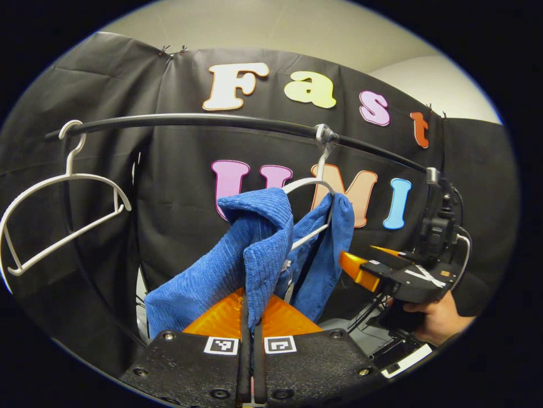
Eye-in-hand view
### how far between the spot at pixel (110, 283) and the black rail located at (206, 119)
27.7 in

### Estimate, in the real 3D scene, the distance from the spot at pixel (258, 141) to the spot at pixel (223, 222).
14.7 in

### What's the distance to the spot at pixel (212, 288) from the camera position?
4.3 in

